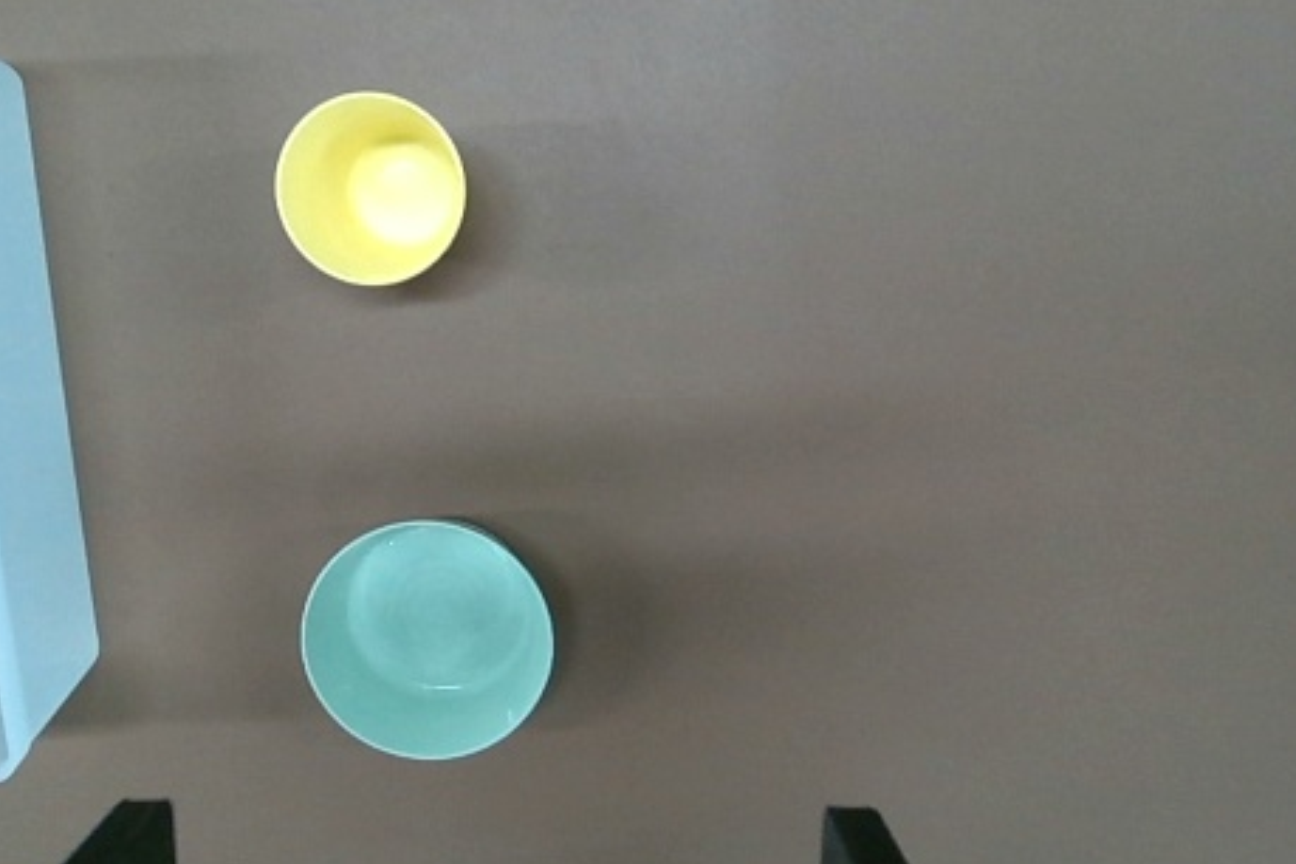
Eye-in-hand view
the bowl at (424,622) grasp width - 12 cm.
